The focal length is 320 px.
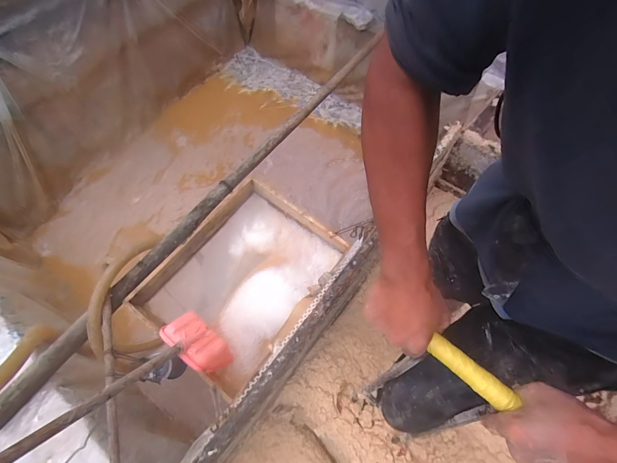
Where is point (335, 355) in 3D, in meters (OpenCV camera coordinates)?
(0.086, 0.403, 1.039)

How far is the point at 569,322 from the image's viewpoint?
0.407 meters

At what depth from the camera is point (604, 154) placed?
22.2 cm

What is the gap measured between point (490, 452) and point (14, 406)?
190.9 centimetres

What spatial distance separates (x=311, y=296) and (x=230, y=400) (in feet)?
1.854

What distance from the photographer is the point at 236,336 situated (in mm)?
1646

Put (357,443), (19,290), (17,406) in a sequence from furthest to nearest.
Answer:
(19,290)
(17,406)
(357,443)

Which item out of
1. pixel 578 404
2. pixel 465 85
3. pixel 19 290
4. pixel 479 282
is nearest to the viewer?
pixel 465 85

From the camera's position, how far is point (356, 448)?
3.035 feet

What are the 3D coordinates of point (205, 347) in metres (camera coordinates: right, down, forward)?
(-0.438, 0.490, 1.354)

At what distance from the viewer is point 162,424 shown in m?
1.945

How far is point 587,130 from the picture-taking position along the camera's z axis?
8.74 inches

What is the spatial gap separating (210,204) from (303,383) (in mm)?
1246

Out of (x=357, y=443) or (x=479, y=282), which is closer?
(x=479, y=282)

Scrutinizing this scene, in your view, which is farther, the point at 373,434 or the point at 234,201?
the point at 234,201

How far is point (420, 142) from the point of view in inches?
12.40

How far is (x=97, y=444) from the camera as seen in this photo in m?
1.363

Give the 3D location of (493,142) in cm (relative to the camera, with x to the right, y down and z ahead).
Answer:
(66.2, -32.0, 114.4)

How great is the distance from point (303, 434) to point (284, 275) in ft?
2.708

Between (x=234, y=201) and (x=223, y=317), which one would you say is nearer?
(x=223, y=317)

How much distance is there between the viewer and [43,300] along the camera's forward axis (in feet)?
7.298

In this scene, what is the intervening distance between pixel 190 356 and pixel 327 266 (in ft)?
2.684

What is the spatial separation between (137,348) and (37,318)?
24.53 inches
